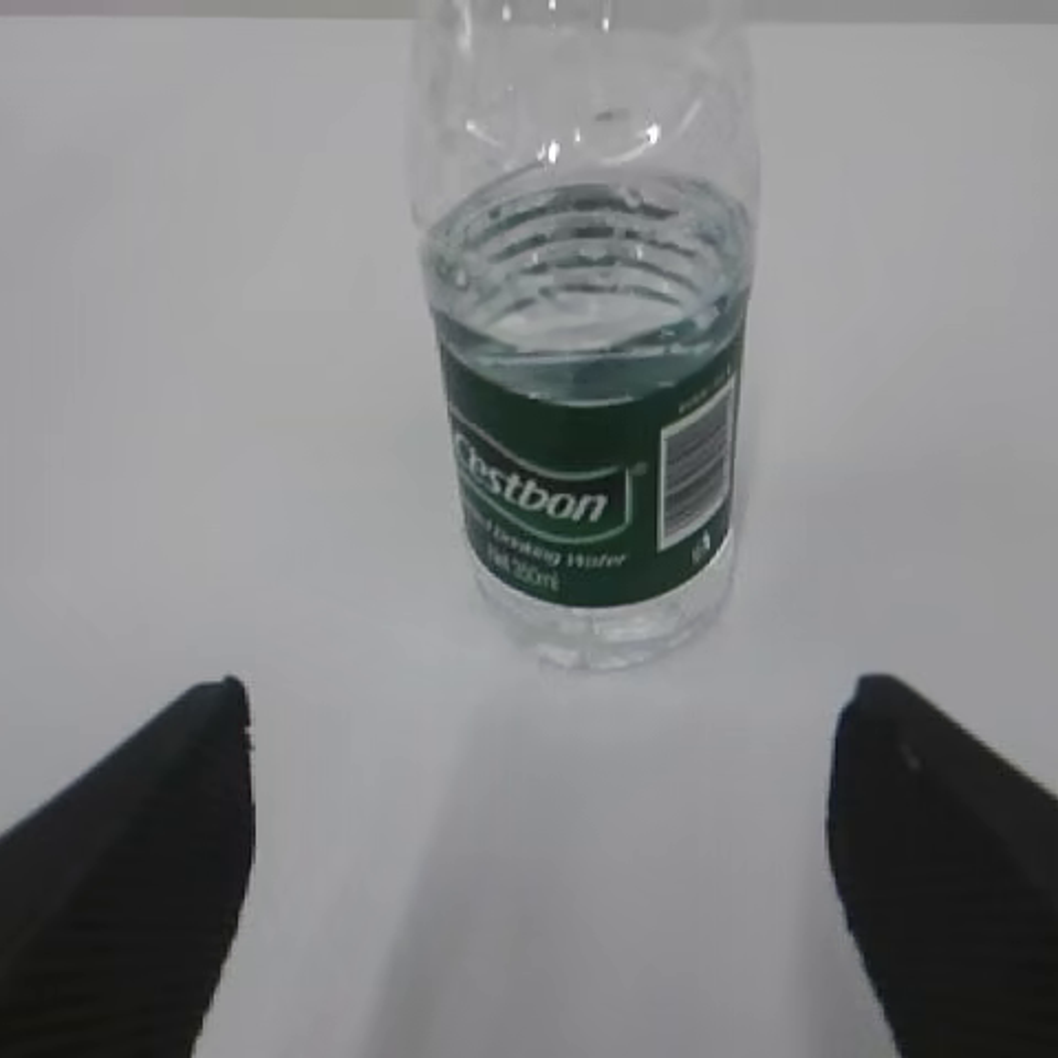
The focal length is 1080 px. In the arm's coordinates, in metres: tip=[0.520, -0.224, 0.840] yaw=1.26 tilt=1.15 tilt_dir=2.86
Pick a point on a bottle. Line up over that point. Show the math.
Bottle: pixel (554, 375)
Spot straight below the gripper: (561, 979)
Offset right in the image ≈ 0.004 m
Offset up in the image ≈ 0.070 m
Image right, in the arm's axes = (cos(yaw), sin(yaw)) = (cos(1.26), sin(1.26)) = (0.306, 0.952)
Image up, in the arm's axes = (-sin(yaw), cos(yaw)) = (-0.952, 0.306)
Move = offset right × image right + offset up × image up = 0.004 × (0.306, 0.952) + 0.070 × (-0.952, 0.306) = (-0.065, 0.025) m
New position = tip + move = (0.520, -0.224) + (-0.065, 0.025) = (0.455, -0.199) m
Distance to move = √((-0.065)² + 0.025²) = 0.070 m
Already lined up (within 0.02 m)? 0.070 ≥ 0.02, so no
